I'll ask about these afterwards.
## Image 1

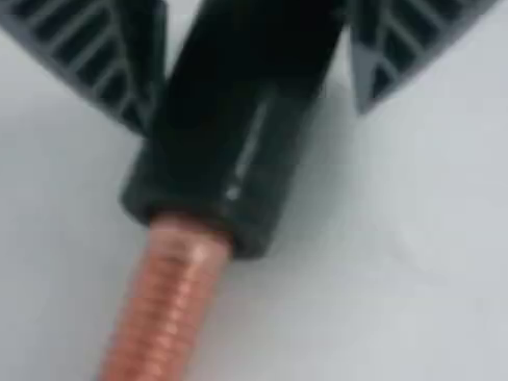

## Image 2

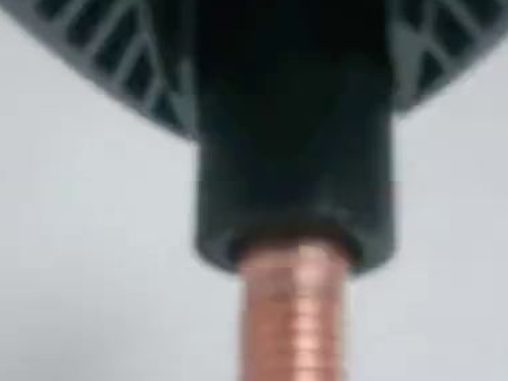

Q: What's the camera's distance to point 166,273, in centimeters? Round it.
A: 20
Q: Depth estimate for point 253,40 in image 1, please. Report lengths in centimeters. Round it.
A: 10
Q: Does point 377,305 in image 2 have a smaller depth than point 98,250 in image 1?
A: nope
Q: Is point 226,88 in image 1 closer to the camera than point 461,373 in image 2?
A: yep
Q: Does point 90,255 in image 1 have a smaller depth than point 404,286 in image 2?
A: yep
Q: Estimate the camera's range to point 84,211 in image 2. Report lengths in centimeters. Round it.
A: 20
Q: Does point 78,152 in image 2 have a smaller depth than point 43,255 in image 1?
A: nope
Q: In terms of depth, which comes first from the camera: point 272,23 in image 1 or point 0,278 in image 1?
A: point 272,23 in image 1
